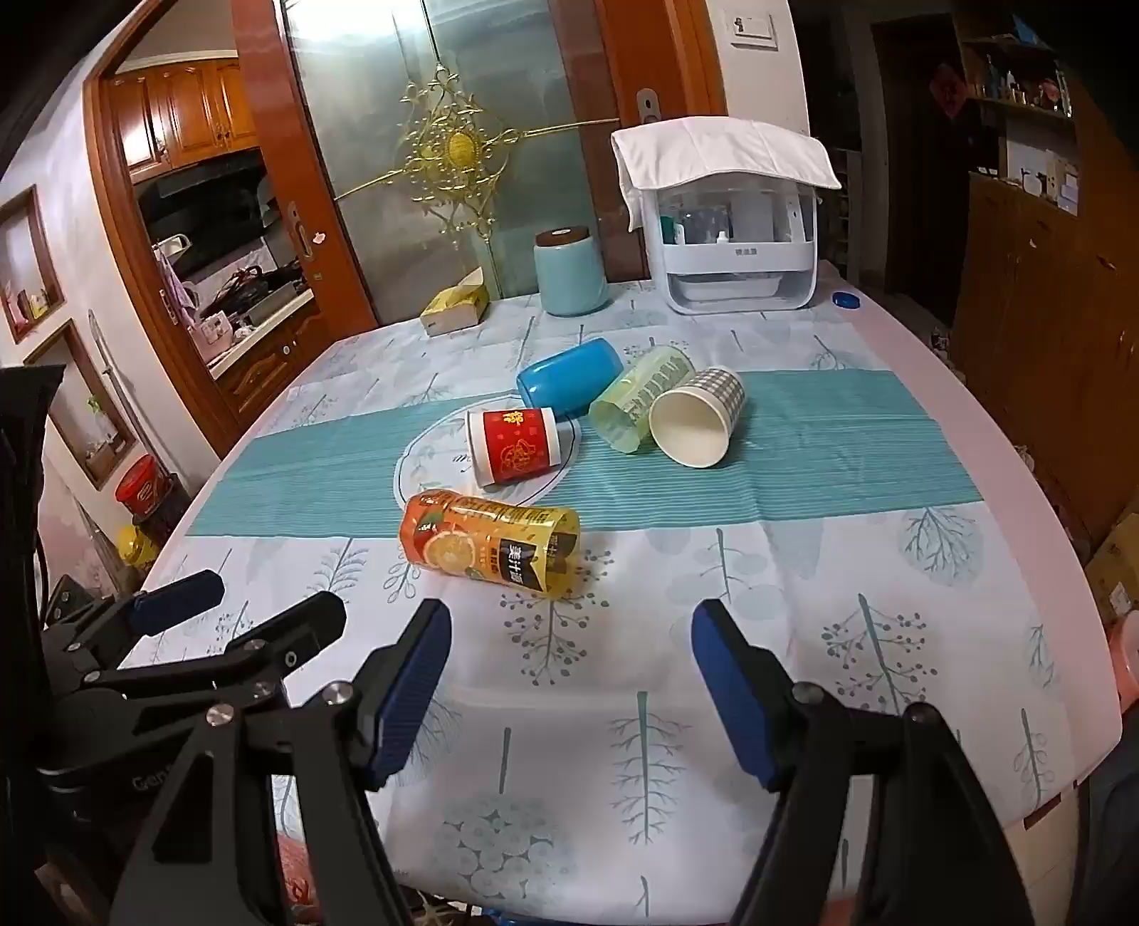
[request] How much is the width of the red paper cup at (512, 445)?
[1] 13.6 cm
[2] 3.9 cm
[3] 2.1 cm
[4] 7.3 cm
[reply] [4] 7.3 cm
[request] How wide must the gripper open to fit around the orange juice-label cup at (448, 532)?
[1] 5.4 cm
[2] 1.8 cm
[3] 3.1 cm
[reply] [1] 5.4 cm
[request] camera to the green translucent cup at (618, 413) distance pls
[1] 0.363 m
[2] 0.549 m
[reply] [1] 0.363 m
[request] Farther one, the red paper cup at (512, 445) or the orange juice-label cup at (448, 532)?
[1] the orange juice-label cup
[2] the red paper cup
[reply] [2] the red paper cup
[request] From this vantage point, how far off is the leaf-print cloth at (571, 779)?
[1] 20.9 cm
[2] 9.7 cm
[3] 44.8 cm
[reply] [1] 20.9 cm
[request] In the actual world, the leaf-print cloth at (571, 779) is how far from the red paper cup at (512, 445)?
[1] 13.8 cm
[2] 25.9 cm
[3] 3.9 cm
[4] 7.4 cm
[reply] [2] 25.9 cm
